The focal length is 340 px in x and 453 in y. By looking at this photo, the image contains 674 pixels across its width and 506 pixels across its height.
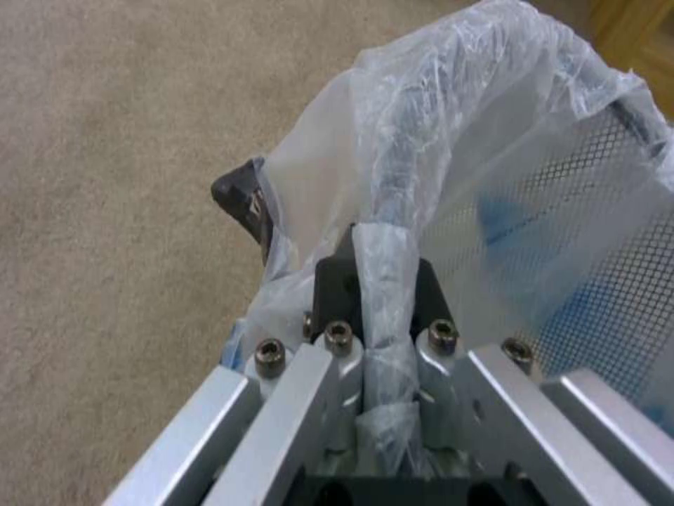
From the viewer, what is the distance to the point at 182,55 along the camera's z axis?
0.569m

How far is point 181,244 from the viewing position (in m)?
0.425

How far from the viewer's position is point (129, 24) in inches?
22.55

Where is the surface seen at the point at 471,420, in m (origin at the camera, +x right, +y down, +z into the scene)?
(0.033, 0.030, 0.085)

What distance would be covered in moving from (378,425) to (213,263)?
1.214 feet

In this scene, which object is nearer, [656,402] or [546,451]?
[546,451]

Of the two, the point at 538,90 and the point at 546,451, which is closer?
the point at 546,451

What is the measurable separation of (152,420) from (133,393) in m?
0.029

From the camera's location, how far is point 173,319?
1.258 ft

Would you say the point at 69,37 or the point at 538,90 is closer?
the point at 538,90

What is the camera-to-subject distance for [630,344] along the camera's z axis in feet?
0.651

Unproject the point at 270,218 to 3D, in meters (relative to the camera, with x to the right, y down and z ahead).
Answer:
(-0.038, -0.016, 0.200)

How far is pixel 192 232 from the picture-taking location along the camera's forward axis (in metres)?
0.435

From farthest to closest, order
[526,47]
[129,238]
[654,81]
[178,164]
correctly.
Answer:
[654,81] → [178,164] → [129,238] → [526,47]

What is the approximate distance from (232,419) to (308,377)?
0.018 metres

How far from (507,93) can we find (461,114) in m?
0.040

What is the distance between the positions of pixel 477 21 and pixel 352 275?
3.25 inches

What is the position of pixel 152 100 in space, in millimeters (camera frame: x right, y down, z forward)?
(-274, -175, 513)

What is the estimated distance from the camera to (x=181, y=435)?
0.070 m

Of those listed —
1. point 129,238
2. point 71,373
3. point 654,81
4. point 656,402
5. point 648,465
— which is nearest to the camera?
point 648,465

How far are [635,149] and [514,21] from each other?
0.317 ft

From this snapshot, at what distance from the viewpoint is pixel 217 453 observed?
0.072m

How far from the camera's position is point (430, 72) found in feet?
0.372
